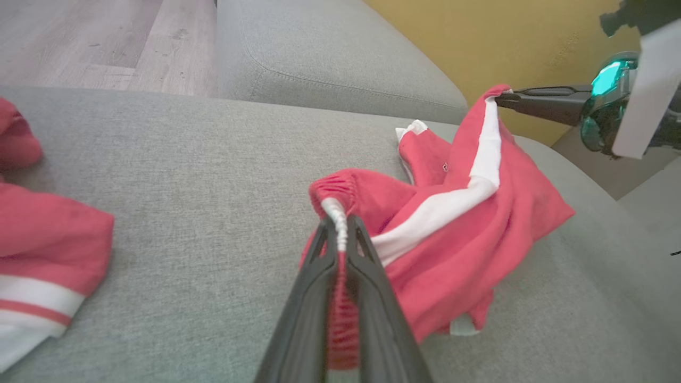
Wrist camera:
Checking: how far is the spot at (381, 75) from my camera right now?
around 0.537 meters
Of the spot at (385, 147) and the spot at (423, 94), which lies nearer to the camera?
the spot at (385, 147)
How far off is the spot at (305, 155) from whoever took this picture?
around 0.230 meters
Tell me the distance from the viewpoint to the spot at (461, 20).
around 0.714 meters
I'm checking: the spot at (111, 148) further than 0.27 meters from the camera? (Y/N)
N
distance the spot at (461, 20) and the spot at (385, 147)
around 0.692 meters
i need the depth for the spot at (270, 166)
around 0.207 meters
